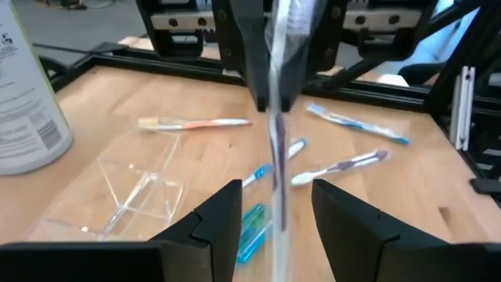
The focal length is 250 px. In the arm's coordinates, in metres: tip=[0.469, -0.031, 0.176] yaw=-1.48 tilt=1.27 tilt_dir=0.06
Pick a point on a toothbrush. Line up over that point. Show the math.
Toothbrush: pixel (315, 109)
Going straight down, the gripper lands: below the picture
Offset right in the picture: about 0.126 m
Offset up in the picture: about 0.346 m
Picture right, in the arm's axes = (cos(yaw), sin(yaw)) = (cos(-1.48), sin(-1.48)) = (0.091, -0.996)
Picture up, in the arm's axes = (-sin(yaw), cos(yaw)) = (0.996, 0.091)
Move = offset right * picture right + offset up * picture up = 0.126 * (0.091, -0.996) + 0.346 * (0.996, 0.091) = (0.356, -0.094) m
New position = tip + move = (0.469, -0.031) + (0.356, -0.094) = (0.825, -0.125) m
Distance to move = sqrt(0.356^2 + (-0.094)^2) = 0.368 m
Already lined up (within 0.02 m)? 0.368 >= 0.02, so no
